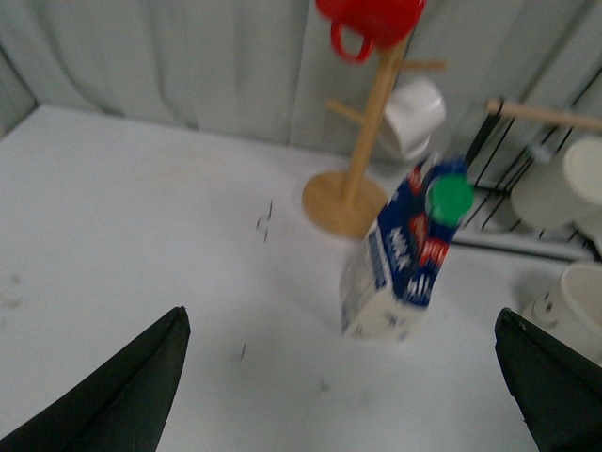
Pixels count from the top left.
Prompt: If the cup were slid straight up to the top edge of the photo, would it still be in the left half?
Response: No.

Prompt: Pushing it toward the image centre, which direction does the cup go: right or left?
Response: Left.

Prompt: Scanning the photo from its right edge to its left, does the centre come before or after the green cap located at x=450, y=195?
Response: After.

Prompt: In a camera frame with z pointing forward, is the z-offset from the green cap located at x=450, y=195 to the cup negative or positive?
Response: Positive.

